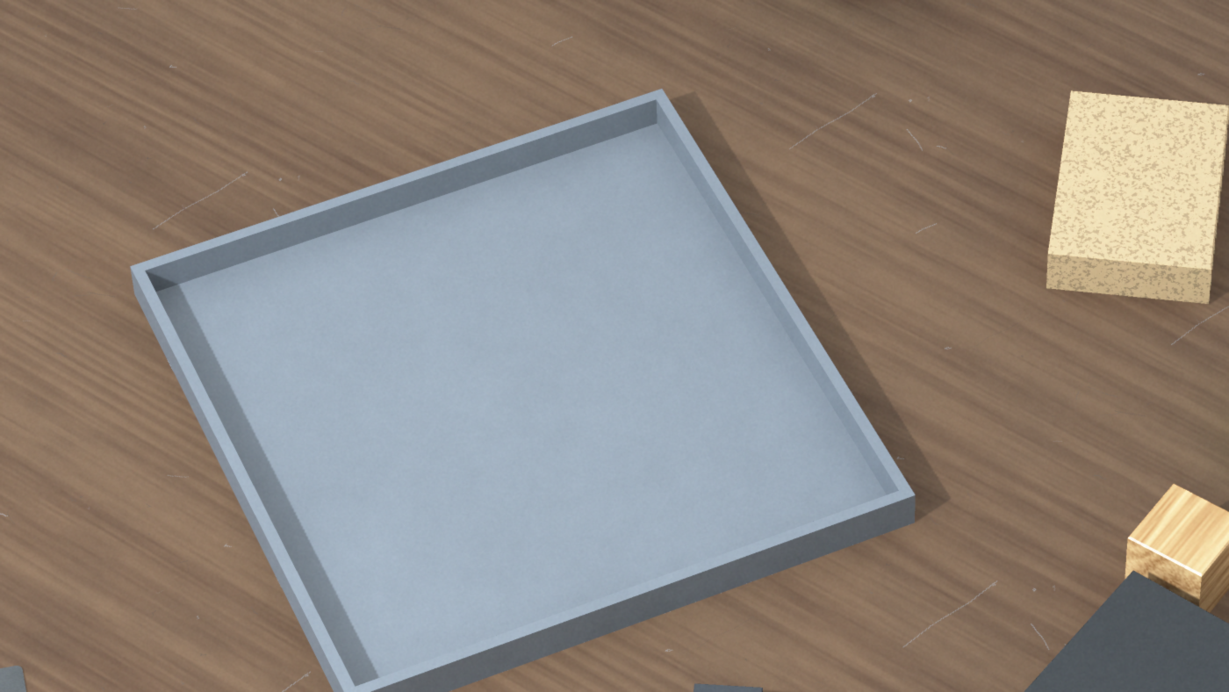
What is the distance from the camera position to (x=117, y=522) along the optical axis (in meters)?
2.39

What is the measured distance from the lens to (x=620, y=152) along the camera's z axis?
2534 mm

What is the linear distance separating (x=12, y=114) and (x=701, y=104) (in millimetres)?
359

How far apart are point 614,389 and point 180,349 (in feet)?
0.70

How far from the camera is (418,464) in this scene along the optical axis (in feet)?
7.87

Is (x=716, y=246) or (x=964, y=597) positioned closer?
(x=964, y=597)

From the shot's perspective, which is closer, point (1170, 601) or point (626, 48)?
point (1170, 601)

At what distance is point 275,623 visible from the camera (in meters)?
2.34

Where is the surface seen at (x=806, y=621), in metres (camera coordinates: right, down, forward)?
(0.091, 0.130, 2.332)

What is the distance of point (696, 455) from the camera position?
2398mm

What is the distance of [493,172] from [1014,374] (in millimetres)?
293

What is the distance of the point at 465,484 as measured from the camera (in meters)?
2.39

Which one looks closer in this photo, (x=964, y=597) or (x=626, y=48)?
(x=964, y=597)

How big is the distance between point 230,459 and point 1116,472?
1.405ft

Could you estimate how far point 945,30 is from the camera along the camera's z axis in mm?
2589

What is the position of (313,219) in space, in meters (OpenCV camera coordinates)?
(-0.152, -0.064, 2.491)

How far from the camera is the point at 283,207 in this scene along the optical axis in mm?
2521

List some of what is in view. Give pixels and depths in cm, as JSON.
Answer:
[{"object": "cube", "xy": [1183, 547], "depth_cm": 230.2}, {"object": "box", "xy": [1138, 198], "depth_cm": 246.8}]
